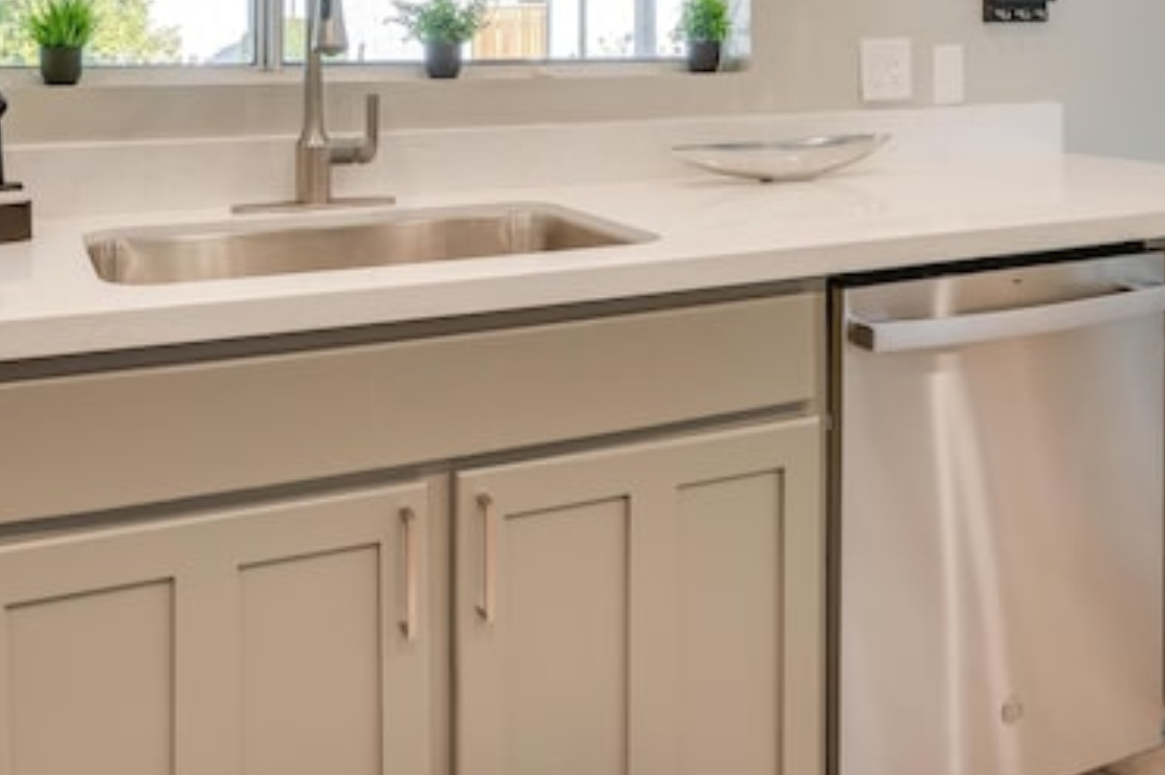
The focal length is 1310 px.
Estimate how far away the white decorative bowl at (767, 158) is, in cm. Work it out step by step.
Edges: (677, 155), (887, 141)
Physical size ≈ 36.3 cm
Apparent size = √((887 - 677)² + (155 - 141)²) = 210 px
Depth = focal length × physical size / apparent size = 1310 × 36.3 / 210 = 226.4 cm
